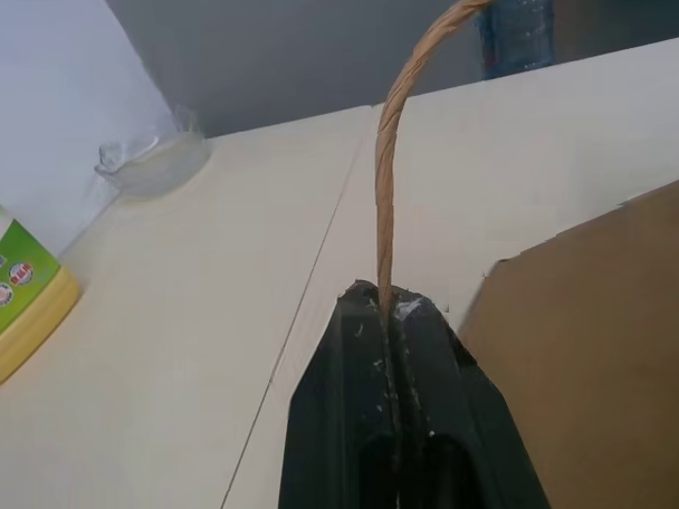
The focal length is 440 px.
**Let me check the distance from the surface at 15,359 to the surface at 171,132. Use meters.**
roughly 0.399 m

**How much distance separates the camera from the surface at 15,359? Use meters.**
roughly 0.420 m

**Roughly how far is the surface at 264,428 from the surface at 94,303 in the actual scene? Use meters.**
roughly 0.289 m

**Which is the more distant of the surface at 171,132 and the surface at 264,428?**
the surface at 171,132

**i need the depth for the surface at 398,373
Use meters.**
roughly 0.068 m

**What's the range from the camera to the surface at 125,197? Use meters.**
roughly 0.654 m

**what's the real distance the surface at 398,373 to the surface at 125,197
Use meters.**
roughly 0.679 m

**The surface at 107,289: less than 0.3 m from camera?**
no

